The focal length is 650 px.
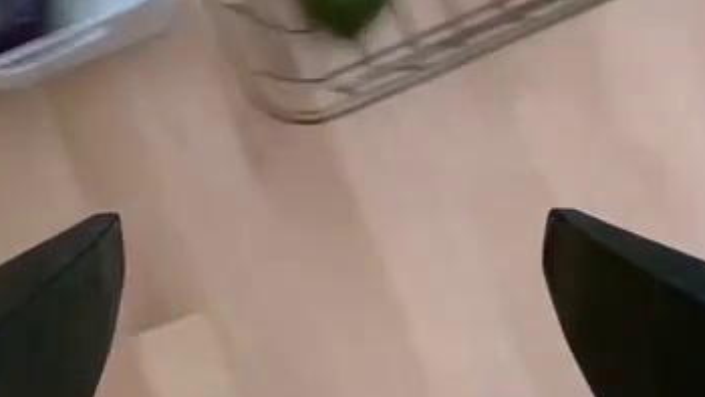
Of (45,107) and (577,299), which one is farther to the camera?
(45,107)

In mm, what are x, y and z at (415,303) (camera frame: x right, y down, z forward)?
(32, 54, 356)

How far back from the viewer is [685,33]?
1.165 ft

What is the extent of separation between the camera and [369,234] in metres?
0.354

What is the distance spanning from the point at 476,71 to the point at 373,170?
75 millimetres

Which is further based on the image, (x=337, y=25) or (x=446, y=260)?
(x=446, y=260)

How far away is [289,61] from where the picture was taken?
13.70 inches

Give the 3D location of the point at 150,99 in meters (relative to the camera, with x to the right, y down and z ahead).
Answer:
(-0.111, -0.054, 0.345)

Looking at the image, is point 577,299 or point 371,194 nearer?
point 577,299

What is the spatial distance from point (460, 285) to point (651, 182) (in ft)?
0.365

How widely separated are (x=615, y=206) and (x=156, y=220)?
241 mm

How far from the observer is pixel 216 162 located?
34.8 centimetres

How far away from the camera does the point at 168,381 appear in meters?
0.352

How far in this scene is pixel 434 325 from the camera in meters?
0.357

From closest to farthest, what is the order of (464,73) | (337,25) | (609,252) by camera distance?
(609,252) → (337,25) → (464,73)

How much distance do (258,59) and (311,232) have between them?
0.097m

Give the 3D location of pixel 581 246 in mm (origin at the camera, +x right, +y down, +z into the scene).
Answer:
(33, 7, 101)

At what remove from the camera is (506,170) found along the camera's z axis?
355 millimetres

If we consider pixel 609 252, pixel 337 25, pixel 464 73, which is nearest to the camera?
pixel 609 252

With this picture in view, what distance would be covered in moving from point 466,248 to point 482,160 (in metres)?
0.047

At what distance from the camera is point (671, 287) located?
0.084m

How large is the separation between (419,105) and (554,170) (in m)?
0.077

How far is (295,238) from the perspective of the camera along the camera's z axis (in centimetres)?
35.2
